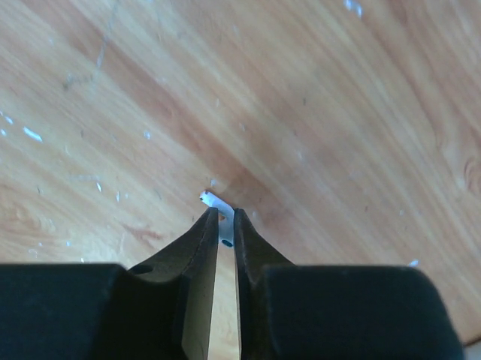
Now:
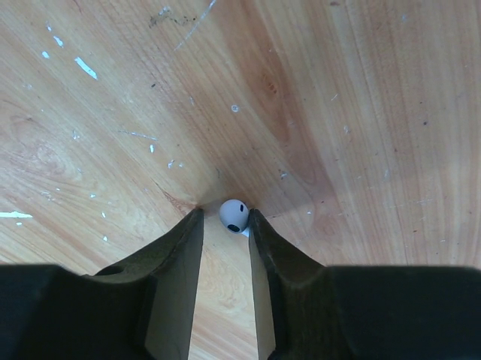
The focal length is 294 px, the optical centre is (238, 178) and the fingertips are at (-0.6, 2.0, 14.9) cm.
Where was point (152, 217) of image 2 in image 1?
[122, 253]
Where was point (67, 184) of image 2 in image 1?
[46, 237]
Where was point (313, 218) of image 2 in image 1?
[260, 219]
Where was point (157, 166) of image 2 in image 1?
[108, 201]
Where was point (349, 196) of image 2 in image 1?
[280, 187]
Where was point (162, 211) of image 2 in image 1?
[129, 245]
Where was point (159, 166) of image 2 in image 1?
[110, 200]
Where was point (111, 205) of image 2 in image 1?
[86, 249]
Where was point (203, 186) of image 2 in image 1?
[151, 210]
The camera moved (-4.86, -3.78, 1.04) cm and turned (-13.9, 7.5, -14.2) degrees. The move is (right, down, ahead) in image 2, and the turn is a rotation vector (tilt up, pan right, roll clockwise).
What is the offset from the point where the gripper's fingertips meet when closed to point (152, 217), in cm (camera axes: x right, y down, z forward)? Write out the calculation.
Match in image 1: (122, 253)
Lens distortion: small
With the camera's turn undone = (122, 253) rotated by (13.9, -7.5, 14.2) degrees = (71, 146)
Disparity in x = 71 - 152 = -81 px
Pixels from centre = 71 - 238 = -167 px
Depth = (focal length × move right - pixels from centre × move ahead) / disparity = (294 × (-4.86) - (-167) × 1.04) / (-81) = (-1428.84 - (-173.68)) / (-81) = -1255.16 / (-81) = 15.5 cm
Right of the camera = (x - centre x) × depth / focal length = (152 - 238) × 15.5 / 294 = -4.5 cm
Down from the camera = (y - centre y) × depth / focal length = (217 - 178) × 15.5 / 294 = 2.1 cm
From the fingertips = (right, down, depth) - fingertips = (-4.5, 2.1, 15.5) - (-0.6, 2.0, 14.9) = (-3.9, 0.1, 0.6) cm
Is that point where the fingertips would close? maybe
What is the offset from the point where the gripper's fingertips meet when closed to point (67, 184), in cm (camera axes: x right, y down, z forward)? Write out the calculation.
Match in image 1: (46, 237)
Lens distortion: small
With the camera's turn undone = (46, 237) rotated by (13.9, -7.5, 14.2) degrees = (-15, 109)
Disparity in x = -15 - 67 = -82 px
Pixels from centre = -15 - 238 = -253 px
Depth = (focal length × move right - pixels from centre × move ahead) / disparity = (294 × (-4.86) - (-253) × 1.04) / (-82) = (-1428.84 - (-263.12)) / (-82) = -1165.72 / (-82) = 14.2 cm
Right of the camera = (x - centre x) × depth / focal length = (67 - 238) × 14.2 / 294 = -8.3 cm
Down from the camera = (y - centre y) × depth / focal length = (184 - 178) × 14.2 / 294 = 0.3 cm
From the fingertips = (right, down, depth) - fingertips = (-8.3, 0.3, 14.2) - (-0.6, 2.0, 14.9) = (-7.7, -1.7, -0.7) cm
Is that point where the fingertips would close? no
